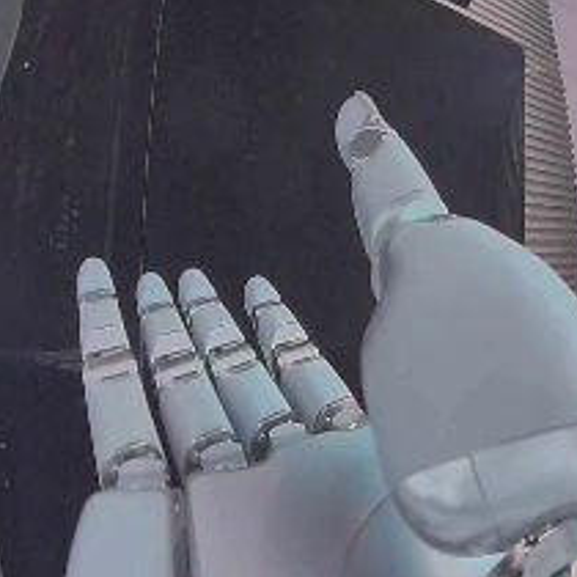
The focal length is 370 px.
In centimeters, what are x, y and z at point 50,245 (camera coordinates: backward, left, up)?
(-71.2, 50.2, 5.1)

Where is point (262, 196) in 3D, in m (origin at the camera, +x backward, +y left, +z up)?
(-0.815, 0.060, 0.161)

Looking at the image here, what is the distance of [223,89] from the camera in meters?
0.78

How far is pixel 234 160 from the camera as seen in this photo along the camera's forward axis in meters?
0.80

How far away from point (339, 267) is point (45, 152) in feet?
2.25

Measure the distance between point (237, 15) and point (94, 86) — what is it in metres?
0.35

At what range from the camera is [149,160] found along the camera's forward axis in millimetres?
753

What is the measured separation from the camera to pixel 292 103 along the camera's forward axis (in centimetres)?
81.4

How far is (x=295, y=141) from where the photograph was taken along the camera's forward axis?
2.696 ft

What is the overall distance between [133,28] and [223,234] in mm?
419

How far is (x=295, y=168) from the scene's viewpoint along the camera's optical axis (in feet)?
2.71

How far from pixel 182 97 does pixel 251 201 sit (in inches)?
9.39

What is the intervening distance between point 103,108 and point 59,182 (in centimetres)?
15.4

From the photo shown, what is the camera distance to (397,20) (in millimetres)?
860

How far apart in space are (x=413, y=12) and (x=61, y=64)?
2.958 feet

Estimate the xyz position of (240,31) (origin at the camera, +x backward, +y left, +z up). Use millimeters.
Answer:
(-770, 129, 463)

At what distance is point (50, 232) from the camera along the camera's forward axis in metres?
0.71

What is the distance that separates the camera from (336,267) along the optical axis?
0.87 metres
